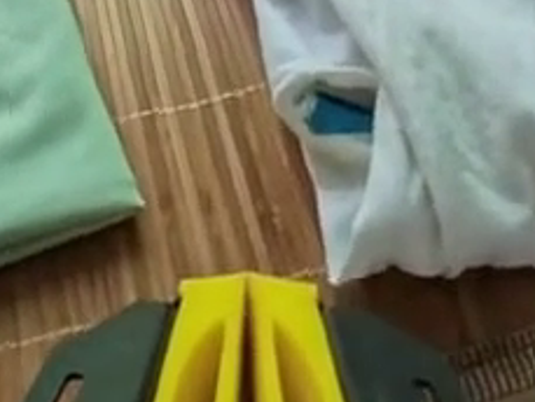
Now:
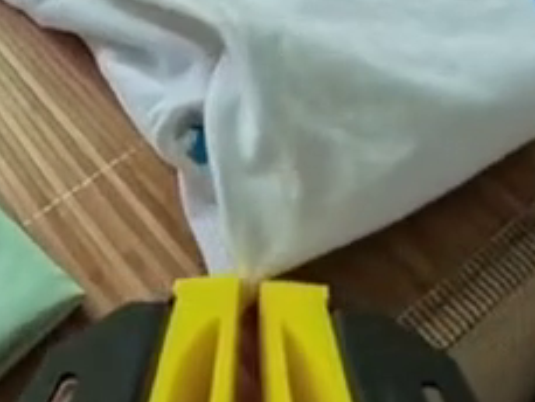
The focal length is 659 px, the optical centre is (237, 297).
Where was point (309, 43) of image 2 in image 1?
[466, 52]
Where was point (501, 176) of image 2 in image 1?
out of view
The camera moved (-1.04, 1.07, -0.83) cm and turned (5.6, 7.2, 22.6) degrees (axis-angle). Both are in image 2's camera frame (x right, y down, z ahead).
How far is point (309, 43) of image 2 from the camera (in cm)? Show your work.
In image 1: (466, 52)
Lens distortion: too large to triangulate
Depth by eye ≈ 20.7 cm
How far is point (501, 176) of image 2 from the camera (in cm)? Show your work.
In image 1: out of view, so can't triangulate
Depth by eye ≈ 22.7 cm
